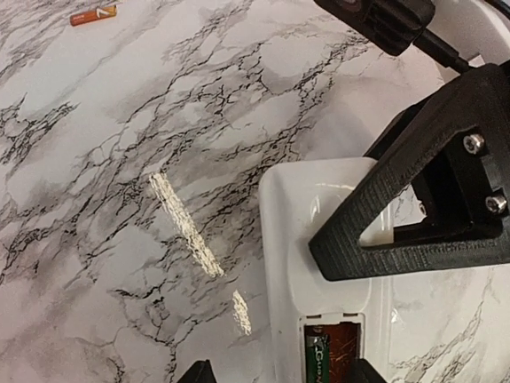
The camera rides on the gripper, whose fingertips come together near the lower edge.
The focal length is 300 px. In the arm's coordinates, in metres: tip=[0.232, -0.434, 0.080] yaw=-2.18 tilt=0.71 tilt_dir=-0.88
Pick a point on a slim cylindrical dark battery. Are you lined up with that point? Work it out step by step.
Slim cylindrical dark battery: at (317, 339)
Spot straight below the gripper: (269, 362)
Gap right in the image ≈ 0.016 m
Gap up in the image ≈ 0.010 m
Image right, in the arm's axes = (cos(yaw), sin(yaw)) = (cos(-2.18), sin(-2.18)) = (-0.572, -0.820)
Image up, in the arm's axes = (-sin(yaw), cos(yaw)) = (0.820, -0.572)
Move = gap right · image right + gap up · image up = 0.016 · (-0.572, -0.820) + 0.010 · (0.820, -0.572) = (-0.001, -0.019) m
Target = tip + move = (0.232, -0.434) + (-0.001, -0.019) = (0.231, -0.453) m
Distance to move = √((-0.001)² + (-0.019)²) = 0.019 m
Lined up (within 0.02 m)? 0.019 < 0.02, so yes
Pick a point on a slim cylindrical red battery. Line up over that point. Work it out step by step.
Slim cylindrical red battery: at (99, 13)
Spot straight below the gripper: (269, 362)
Gap right in the image ≈ -0.142 m
Gap up in the image ≈ 0.249 m
Image right, in the arm's axes = (cos(yaw), sin(yaw)) = (cos(-2.18), sin(-2.18)) = (-0.572, -0.820)
Image up, in the arm's axes = (-sin(yaw), cos(yaw)) = (0.820, -0.572)
Move = gap right · image right + gap up · image up = -0.142 · (-0.572, -0.820) + 0.249 · (0.820, -0.572) = (0.285, -0.026) m
Target = tip + move = (0.232, -0.434) + (0.285, -0.026) = (0.517, -0.460) m
Distance to move = √(0.285² + (-0.026)²) = 0.286 m
Lined up before moving (within 0.02 m)? 0.286 ≥ 0.02, so no
